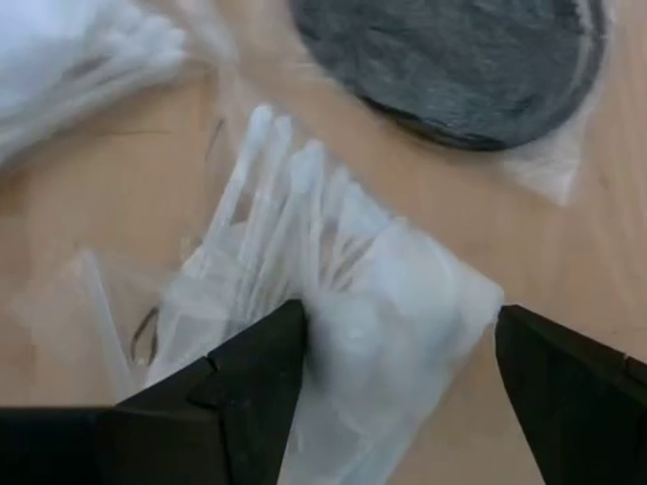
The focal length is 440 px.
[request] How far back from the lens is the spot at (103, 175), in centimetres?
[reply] 11.0 centimetres
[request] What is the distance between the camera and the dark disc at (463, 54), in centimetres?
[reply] 11.8 centimetres
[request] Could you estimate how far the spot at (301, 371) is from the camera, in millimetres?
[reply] 100 millimetres
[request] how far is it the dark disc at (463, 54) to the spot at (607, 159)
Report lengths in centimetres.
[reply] 5.6 centimetres
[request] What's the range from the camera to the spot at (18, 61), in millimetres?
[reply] 104 millimetres
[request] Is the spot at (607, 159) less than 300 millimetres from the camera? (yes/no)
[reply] Yes
